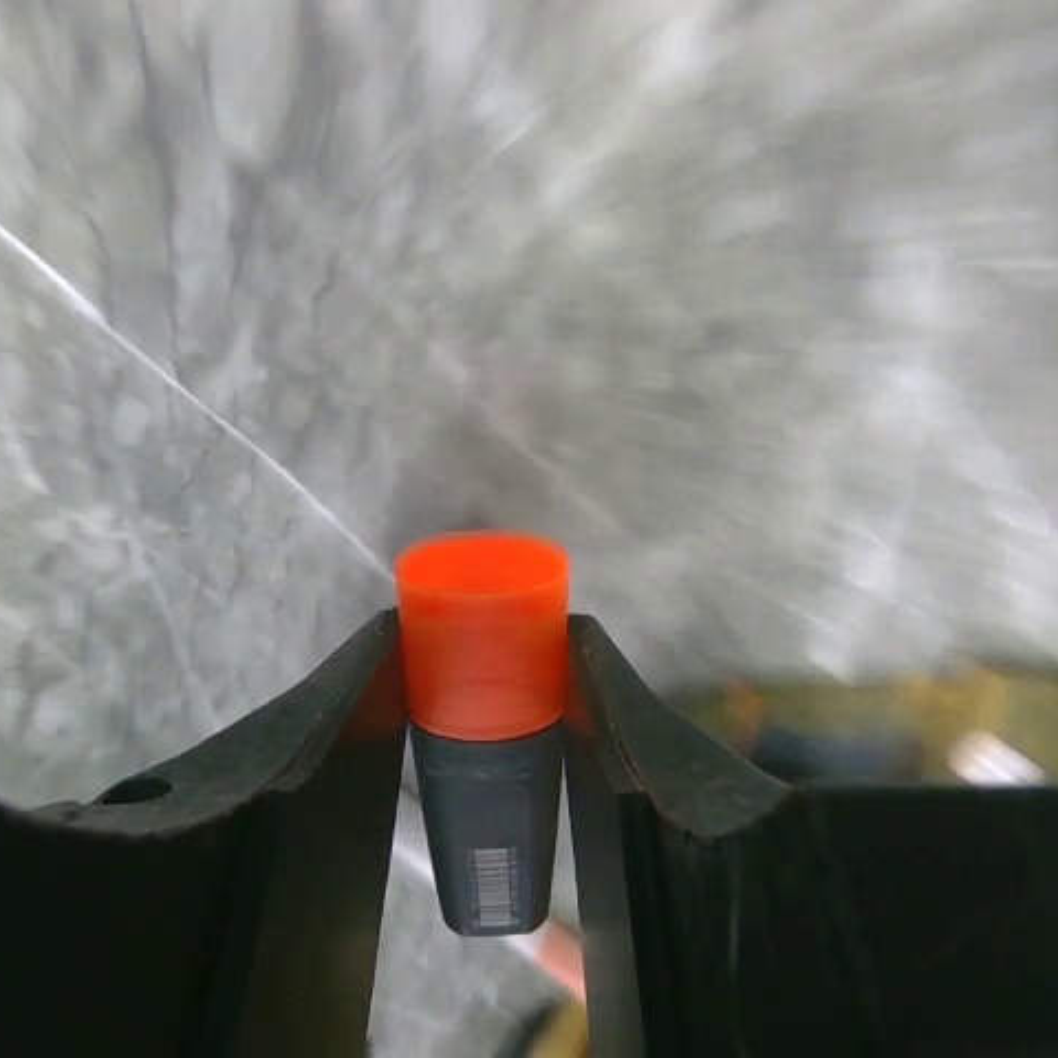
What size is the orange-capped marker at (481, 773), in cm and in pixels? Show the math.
Physical span: about 7.1 cm
Edges: (481, 534), (481, 933)
Apparent span = 933 - 534 = 399 px
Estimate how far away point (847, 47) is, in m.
0.12
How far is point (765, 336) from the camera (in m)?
0.15
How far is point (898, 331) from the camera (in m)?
0.15
